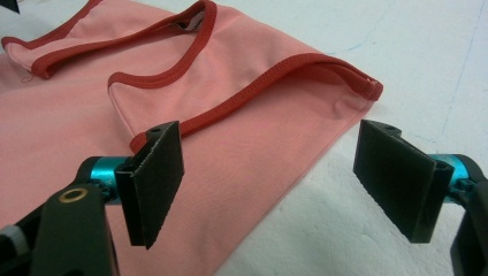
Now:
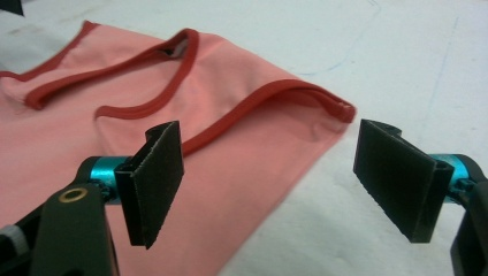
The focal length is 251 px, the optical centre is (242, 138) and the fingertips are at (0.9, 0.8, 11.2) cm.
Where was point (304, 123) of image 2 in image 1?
[325, 101]
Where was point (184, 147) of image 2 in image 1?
[201, 120]
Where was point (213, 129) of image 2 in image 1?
[231, 102]
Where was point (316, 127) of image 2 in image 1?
[339, 105]
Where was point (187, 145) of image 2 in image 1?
[204, 117]
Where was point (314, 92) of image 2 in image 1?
[339, 67]
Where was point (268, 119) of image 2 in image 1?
[289, 94]
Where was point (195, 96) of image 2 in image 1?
[212, 68]
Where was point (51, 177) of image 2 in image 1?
[61, 145]
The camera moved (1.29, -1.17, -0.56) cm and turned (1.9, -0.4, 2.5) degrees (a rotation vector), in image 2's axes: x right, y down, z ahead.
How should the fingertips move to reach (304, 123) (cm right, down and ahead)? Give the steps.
Same point in image 1: (325, 101)
Lens distortion: small
Corrected for the turn = (325, 101) rotated by (-1.9, 0.4, -2.5) degrees = (325, 106)
Parallax in x = 325 − 304 = 21 px
Pixels from centre = 325 − 242 = 83 px
Depth = (focal length × move right − pixels from centre × move ahead) / parallax = (251 × 1.29 − 83 × (-0.56)) / 21 = (323.79 − (-46.48)) / 21 = 370.27 / 21 = 17.6 cm
Right of the camera = (x − centre x) × depth / focal length = (304 − 242) × 17.6 / 251 = 4.3 cm
Down from the camera = (y − centre y) × depth / focal length = (123 − 138) × 17.6 / 251 = -1.1 cm
Offset = (right, down, depth) − fingertips = (4.3, -1.1, 17.6) − (0.9, 0.8, 11.2) = (3.4, -1.9, 6.4) cm
Between the fingers? no
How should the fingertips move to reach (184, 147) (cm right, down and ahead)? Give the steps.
Same point in image 1: (201, 120)
Lens distortion: small
Corrected for the turn = (201, 120) rotated by (-1.9, 0.4, -2.5) degrees = (202, 130)
Parallax in x = 202 − 184 = 18 px
Pixels from centre = 202 − 242 = -40 px
Depth = (focal length × move right − pixels from centre × move ahead) / parallax = (251 × 1.29 − (-40) × (-0.56)) / 18 = (323.79 − 22.4) / 18 = 301.39 / 18 = 16.7 cm
Right of the camera = (x − centre x) × depth / focal length = (184 − 242) × 16.7 / 251 = -3.9 cm
Down from the camera = (y − centre y) × depth / focal length = (147 − 138) × 16.7 / 251 = 0.6 cm
Offset = (right, down, depth) − fingertips = (-3.9, 0.6, 16.7) − (0.9, 0.8, 11.2) = (-4.8, -0.2, 5.5) cm
Between the fingers? no
